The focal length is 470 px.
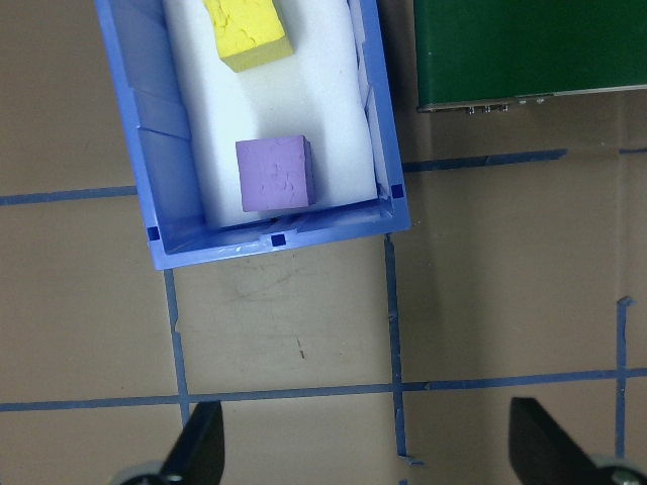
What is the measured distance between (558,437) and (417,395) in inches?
16.51

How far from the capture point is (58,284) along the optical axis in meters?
0.521

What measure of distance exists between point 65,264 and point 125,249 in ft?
0.237

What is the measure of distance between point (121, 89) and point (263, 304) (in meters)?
0.258

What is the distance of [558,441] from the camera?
115 millimetres

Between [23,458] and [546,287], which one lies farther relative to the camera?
[23,458]

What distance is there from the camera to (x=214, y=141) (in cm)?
45.4

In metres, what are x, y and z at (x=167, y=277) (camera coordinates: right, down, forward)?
(-0.176, 0.038, 0.513)

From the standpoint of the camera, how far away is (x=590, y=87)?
1.291 feet

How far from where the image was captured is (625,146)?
46.7cm

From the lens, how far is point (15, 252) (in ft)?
1.700

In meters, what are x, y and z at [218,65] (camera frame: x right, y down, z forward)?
(-0.103, -0.169, 0.444)

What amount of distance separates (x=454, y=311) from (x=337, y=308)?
126mm

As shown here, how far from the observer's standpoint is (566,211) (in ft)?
1.573

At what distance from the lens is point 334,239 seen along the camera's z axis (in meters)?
0.354

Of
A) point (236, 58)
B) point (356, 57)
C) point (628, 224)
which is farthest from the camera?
point (628, 224)

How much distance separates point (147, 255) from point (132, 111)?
0.661ft

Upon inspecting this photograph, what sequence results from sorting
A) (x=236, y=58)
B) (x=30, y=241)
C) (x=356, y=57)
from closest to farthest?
(x=236, y=58)
(x=356, y=57)
(x=30, y=241)

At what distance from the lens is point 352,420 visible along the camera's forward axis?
52.5 centimetres

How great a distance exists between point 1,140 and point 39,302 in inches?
7.12

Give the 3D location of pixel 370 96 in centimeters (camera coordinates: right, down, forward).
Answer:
(3.4, -11.6, 36.9)

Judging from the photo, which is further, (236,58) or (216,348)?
(216,348)

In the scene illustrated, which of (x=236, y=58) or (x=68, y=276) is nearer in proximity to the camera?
(x=236, y=58)
